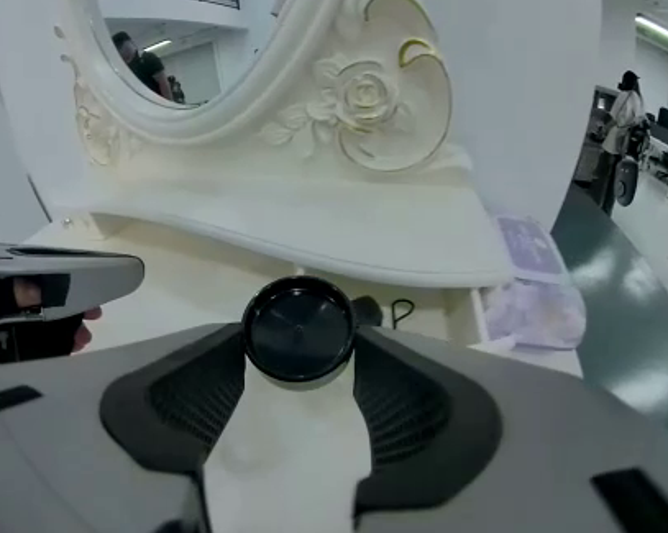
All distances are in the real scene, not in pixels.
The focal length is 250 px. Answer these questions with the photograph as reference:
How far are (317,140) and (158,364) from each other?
0.253 metres

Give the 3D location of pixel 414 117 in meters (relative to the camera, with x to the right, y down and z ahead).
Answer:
(0.082, -0.139, 0.206)

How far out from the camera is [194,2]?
2297 mm

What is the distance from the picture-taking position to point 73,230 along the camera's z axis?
32.4 cm

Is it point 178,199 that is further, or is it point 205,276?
point 205,276

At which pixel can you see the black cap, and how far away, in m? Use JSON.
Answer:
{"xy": [297, 332], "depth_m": 0.114}

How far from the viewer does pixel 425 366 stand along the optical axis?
0.081 m

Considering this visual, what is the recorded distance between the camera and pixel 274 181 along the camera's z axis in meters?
0.286

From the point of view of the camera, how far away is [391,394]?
94 mm

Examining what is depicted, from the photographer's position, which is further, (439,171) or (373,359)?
(439,171)

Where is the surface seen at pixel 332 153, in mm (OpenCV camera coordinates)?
(0, -125, 254)

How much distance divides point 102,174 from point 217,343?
54.8 centimetres

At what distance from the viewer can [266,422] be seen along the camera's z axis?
184mm

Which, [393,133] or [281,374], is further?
[393,133]

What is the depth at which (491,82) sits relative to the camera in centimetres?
18.7

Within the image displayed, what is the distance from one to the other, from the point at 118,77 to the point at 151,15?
14.796ft

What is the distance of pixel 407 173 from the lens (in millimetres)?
248

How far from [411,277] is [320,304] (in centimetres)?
8.2
